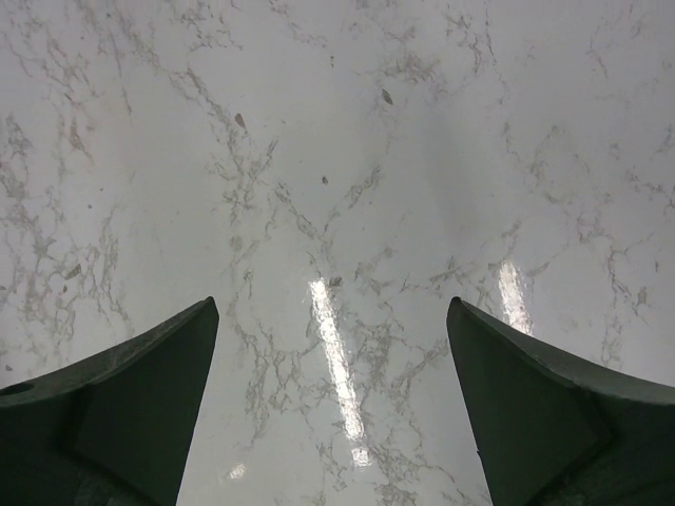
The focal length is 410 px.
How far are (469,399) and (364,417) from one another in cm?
22.6

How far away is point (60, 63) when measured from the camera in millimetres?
415

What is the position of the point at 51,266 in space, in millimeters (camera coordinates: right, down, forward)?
(-300, 13, 431)

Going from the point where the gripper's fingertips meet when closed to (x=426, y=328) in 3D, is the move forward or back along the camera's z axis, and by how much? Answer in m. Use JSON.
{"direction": "forward", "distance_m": 0.168}

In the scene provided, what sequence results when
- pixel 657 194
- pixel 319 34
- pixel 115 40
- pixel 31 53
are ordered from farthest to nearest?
pixel 31 53 > pixel 115 40 > pixel 319 34 > pixel 657 194

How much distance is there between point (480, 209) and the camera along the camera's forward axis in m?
0.302

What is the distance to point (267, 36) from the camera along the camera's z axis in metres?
0.346

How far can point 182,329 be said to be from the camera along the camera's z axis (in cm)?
11.8

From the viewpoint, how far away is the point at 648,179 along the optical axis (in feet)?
0.884

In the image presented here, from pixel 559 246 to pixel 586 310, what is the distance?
0.048 meters

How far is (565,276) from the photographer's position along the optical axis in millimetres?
287

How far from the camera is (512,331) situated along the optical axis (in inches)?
4.47

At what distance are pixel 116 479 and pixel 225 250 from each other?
0.293 metres

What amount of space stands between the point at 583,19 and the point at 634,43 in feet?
0.118

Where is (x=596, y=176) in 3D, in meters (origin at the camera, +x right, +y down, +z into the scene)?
(0.178, -0.053, 0.278)

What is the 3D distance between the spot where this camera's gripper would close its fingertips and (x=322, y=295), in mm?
193

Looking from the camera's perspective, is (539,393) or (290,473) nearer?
(539,393)

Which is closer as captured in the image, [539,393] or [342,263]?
[539,393]

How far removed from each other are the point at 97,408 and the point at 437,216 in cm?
27.0

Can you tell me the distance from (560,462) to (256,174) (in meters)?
0.317

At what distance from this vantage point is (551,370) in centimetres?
8.5

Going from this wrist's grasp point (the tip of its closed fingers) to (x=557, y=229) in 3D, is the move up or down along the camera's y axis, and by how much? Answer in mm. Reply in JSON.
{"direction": "up", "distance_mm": 38}

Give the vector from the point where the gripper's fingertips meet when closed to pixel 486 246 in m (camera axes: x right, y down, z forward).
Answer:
(0.113, -0.027, 0.153)

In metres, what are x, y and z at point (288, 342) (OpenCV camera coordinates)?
(-0.040, 0.075, 0.352)

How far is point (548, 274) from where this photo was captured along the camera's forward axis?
0.290 metres

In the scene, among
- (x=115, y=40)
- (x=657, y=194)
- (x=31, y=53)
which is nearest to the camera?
(x=657, y=194)
